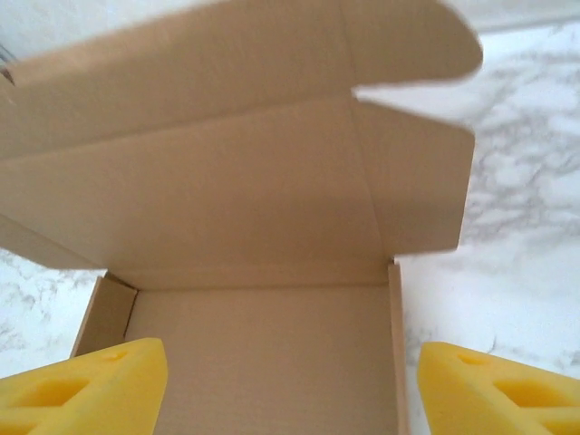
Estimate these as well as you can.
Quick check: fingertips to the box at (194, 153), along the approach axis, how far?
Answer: ~10.4 cm.
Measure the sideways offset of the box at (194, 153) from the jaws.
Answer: Left: 4.9 cm.
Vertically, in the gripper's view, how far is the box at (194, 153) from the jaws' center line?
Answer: Up: 2.8 cm.
